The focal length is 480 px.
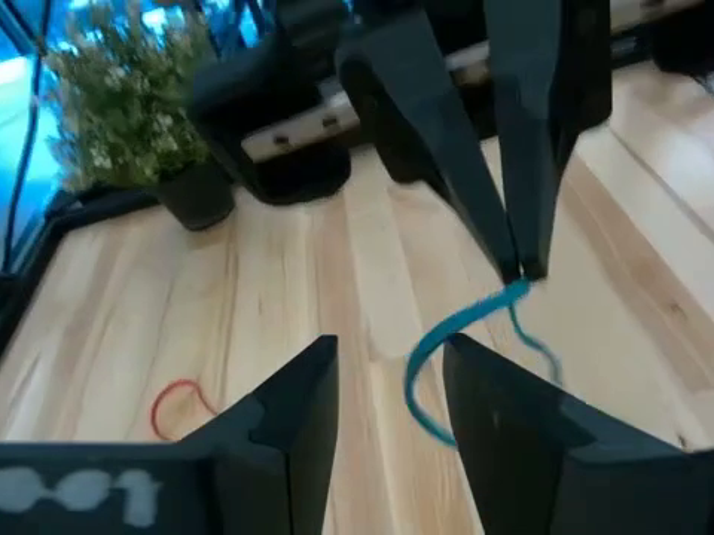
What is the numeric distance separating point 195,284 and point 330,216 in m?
0.149

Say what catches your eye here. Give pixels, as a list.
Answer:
- blue-grey rubber band (472, 312)

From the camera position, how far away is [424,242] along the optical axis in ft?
1.392

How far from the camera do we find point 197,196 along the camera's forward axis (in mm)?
489

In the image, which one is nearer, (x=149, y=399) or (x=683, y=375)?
(x=683, y=375)

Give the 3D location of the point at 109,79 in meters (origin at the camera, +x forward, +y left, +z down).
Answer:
(0.381, 0.198, -0.150)

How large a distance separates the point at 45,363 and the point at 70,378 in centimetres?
4.5

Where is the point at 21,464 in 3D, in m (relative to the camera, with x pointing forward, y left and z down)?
(0.034, 0.024, 0.014)

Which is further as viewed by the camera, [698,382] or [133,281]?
[133,281]

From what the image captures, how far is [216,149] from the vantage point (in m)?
0.169

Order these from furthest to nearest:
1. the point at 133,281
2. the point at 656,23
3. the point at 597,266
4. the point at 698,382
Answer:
1. the point at 133,281
2. the point at 597,266
3. the point at 698,382
4. the point at 656,23

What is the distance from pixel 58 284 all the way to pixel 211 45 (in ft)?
1.025

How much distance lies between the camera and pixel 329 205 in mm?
497

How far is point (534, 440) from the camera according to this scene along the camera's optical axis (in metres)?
0.065

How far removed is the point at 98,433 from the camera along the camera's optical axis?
36.8 cm

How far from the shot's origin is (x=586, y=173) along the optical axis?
17.13 inches

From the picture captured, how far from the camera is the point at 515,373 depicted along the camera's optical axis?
3.28 inches

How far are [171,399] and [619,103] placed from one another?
20.12 inches
